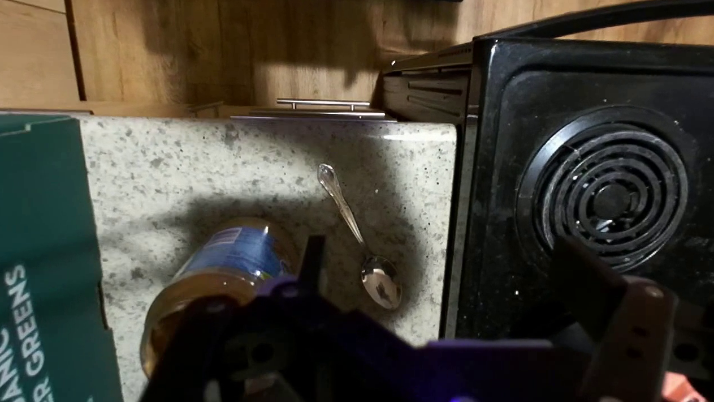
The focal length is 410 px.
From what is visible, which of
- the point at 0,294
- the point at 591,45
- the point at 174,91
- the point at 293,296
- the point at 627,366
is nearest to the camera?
the point at 627,366

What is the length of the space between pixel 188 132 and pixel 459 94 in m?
0.284

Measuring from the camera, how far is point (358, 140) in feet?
1.411

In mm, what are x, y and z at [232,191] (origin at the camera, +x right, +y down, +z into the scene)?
(-131, -10, 435)

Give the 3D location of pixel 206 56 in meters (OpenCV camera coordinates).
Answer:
(-0.412, -0.397, 1.142)

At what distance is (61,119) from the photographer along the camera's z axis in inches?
14.95

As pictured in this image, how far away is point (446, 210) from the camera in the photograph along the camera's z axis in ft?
1.511

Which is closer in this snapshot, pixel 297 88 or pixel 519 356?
pixel 519 356

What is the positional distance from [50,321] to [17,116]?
18.0 cm

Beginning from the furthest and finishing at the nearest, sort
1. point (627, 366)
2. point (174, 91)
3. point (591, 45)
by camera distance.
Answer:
point (174, 91) > point (591, 45) > point (627, 366)

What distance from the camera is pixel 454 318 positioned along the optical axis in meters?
0.471

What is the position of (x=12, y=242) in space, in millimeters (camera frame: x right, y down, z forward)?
(-265, 32, 322)

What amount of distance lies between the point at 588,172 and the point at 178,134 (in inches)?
16.02

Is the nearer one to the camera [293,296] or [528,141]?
[293,296]

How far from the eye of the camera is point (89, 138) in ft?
1.355

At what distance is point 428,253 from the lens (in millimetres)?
475

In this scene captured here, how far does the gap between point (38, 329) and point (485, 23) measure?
1195 millimetres

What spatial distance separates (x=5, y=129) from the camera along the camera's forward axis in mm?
315

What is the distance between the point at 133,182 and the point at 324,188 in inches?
7.68

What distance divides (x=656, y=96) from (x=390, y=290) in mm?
319

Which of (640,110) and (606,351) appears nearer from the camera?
(606,351)

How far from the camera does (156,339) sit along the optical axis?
29.6 centimetres

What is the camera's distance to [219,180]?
431 millimetres
